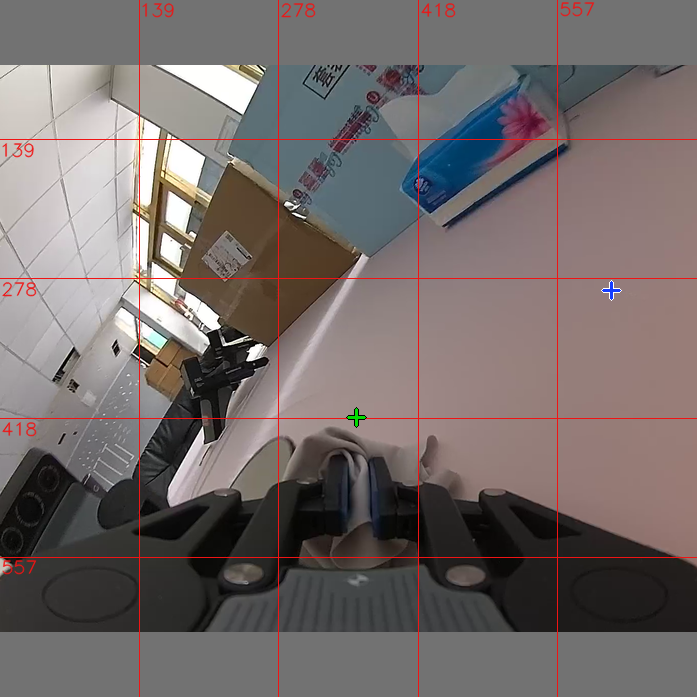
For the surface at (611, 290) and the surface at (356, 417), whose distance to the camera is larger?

The surface at (356, 417)

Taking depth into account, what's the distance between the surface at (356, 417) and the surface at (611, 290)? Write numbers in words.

Eighteen centimetres

